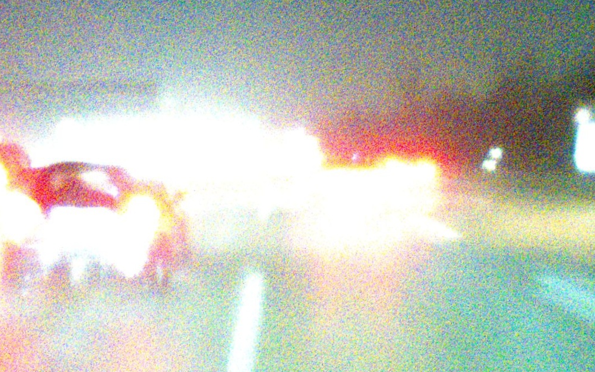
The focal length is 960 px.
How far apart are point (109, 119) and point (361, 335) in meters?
41.8

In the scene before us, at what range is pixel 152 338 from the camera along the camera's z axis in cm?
817

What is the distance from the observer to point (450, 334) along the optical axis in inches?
330

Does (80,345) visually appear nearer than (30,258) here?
Yes

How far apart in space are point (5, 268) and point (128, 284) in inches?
42.6

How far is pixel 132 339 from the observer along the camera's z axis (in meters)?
7.69

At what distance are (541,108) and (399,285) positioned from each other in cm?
3875

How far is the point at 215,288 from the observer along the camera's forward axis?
11091mm

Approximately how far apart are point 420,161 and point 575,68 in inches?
563

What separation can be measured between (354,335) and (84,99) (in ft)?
137

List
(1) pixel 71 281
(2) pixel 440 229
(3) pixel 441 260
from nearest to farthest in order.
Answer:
(1) pixel 71 281 → (3) pixel 441 260 → (2) pixel 440 229

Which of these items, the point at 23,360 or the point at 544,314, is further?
the point at 544,314

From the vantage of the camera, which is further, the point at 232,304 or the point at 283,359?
the point at 232,304

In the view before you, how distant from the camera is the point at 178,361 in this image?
7.25m

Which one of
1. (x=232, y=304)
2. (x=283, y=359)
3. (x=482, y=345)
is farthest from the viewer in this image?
(x=232, y=304)

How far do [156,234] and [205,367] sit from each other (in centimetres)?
211

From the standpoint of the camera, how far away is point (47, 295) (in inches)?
340

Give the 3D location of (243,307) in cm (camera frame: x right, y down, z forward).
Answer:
(-55, 118, 982)

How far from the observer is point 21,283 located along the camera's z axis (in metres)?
8.58

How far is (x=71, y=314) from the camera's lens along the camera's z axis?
8895 mm

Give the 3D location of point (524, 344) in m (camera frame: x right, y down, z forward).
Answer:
(1.87, 1.25, 7.87)

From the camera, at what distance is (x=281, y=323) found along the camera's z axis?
886 centimetres

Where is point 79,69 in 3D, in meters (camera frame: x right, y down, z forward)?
(-10.90, -5.54, 48.05)
